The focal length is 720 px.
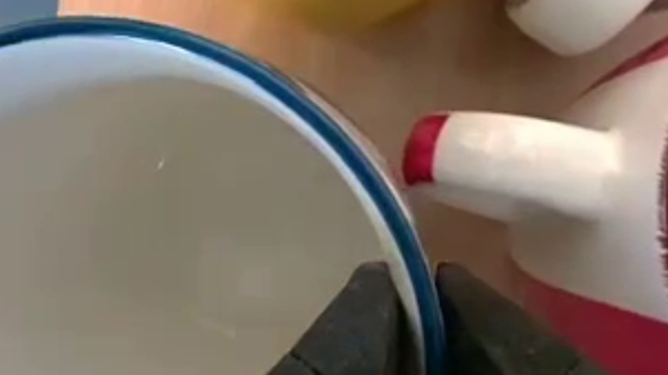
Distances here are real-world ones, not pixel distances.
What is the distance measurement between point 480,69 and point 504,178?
0.286 ft

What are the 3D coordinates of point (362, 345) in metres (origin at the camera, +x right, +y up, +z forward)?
(0.003, -0.017, 0.077)

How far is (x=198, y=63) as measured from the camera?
0.096m

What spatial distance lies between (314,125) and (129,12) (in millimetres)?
131

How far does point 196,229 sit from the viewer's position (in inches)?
5.70

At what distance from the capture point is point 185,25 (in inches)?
8.05

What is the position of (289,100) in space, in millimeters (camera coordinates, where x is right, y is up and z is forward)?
(-6, 11, 91)

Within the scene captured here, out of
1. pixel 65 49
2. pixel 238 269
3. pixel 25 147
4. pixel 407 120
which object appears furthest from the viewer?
pixel 407 120

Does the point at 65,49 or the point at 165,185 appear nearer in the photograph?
the point at 65,49

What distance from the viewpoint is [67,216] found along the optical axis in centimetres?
13.3

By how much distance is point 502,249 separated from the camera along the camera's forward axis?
0.205 m

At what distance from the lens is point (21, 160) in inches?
4.78

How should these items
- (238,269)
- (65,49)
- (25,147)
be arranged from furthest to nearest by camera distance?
(238,269)
(25,147)
(65,49)

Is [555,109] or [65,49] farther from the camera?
[555,109]

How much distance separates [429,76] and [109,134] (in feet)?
0.362

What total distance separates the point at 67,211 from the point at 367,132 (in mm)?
97

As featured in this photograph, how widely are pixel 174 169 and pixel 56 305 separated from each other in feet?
0.108

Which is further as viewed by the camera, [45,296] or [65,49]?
[45,296]

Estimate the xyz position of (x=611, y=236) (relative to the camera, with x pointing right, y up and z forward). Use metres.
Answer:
(0.049, -0.009, 0.127)

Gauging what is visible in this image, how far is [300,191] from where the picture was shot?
140mm

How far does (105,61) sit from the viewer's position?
10.4 centimetres

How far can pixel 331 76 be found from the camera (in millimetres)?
208

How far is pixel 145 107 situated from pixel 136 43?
30mm
